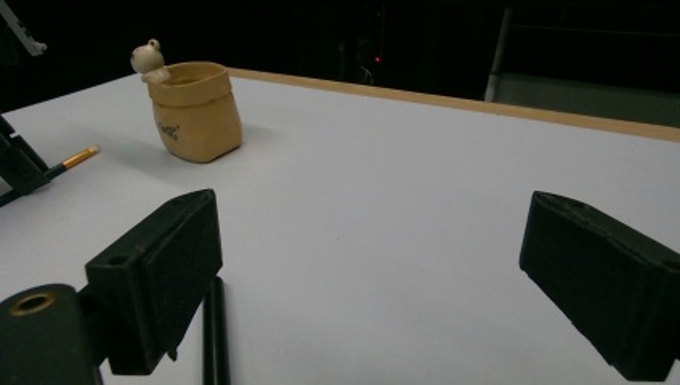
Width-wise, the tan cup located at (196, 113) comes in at 2.9 in.
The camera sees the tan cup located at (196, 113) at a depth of 12.1 in.
